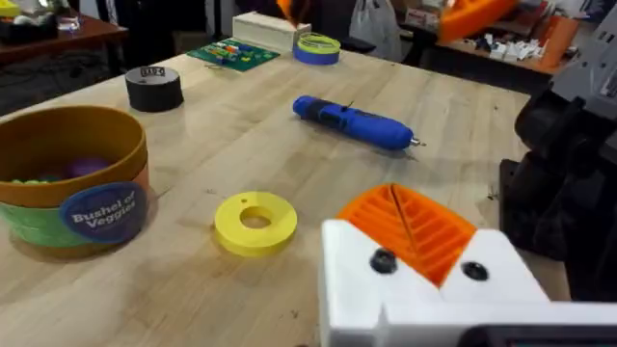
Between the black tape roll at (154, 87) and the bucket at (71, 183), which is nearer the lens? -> the bucket
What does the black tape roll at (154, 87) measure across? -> approx. 8.5 cm
